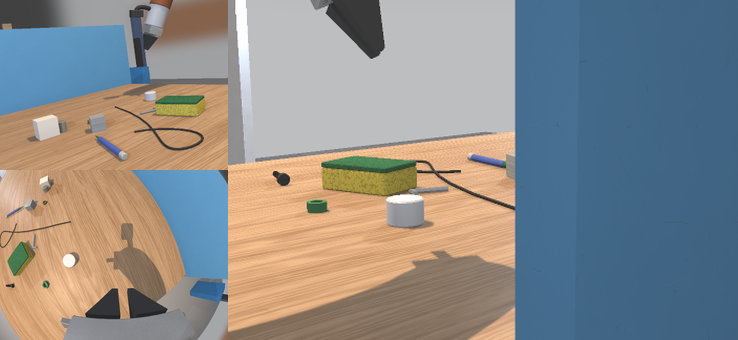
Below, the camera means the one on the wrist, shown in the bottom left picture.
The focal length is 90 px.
Operator: For this image, determine the depth of the sponge at x=20, y=258.
Options: 38 cm | 17 cm
Robot: 17 cm
Operator: camera to the point at x=84, y=194 distance pls
Options: 27 cm | 17 cm | 10 cm | 43 cm
Robot: 27 cm
Operator: How far away from the viewer does the nut at x=44, y=285 sit?
Options: 21 cm | 35 cm
Robot: 21 cm
Operator: Which has the larger distance to the camera, the cylinder at x=69, y=260 or the point at x=108, y=283?
Options: the point at x=108, y=283 | the cylinder at x=69, y=260
Robot: the point at x=108, y=283
Operator: Depth reading at the hex key at x=33, y=241?
Options: 37 cm | 21 cm
Robot: 21 cm
Operator: From this vantage point, how far off is the point at x=126, y=304?
Options: 87 cm | 27 cm | 48 cm
Robot: 27 cm
